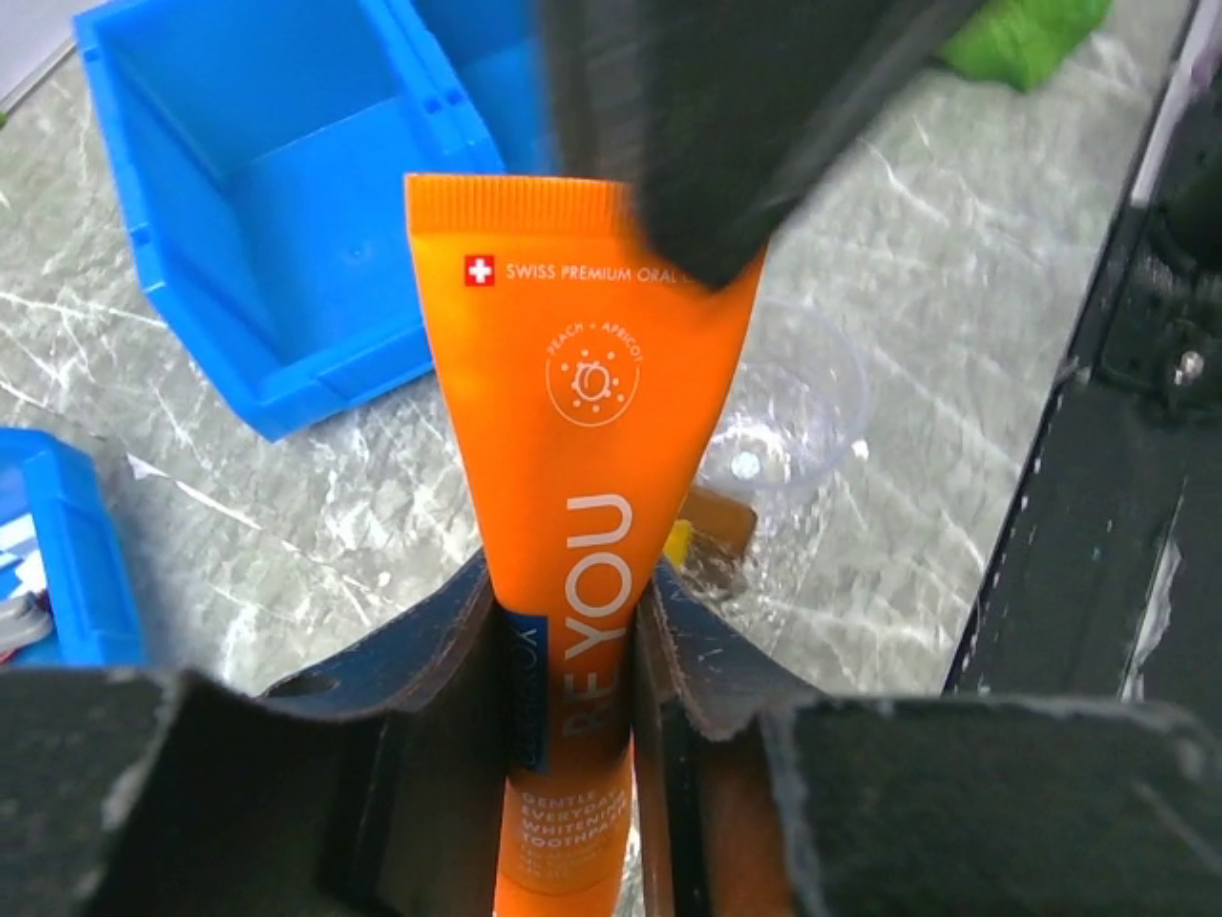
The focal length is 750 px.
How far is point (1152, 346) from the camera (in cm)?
36.5
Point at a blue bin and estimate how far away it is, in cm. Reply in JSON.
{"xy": [264, 125], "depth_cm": 47.2}
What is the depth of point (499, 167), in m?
0.335
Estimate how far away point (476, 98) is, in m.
0.488
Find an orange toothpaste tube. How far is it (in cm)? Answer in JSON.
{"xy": [587, 362], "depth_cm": 9.1}
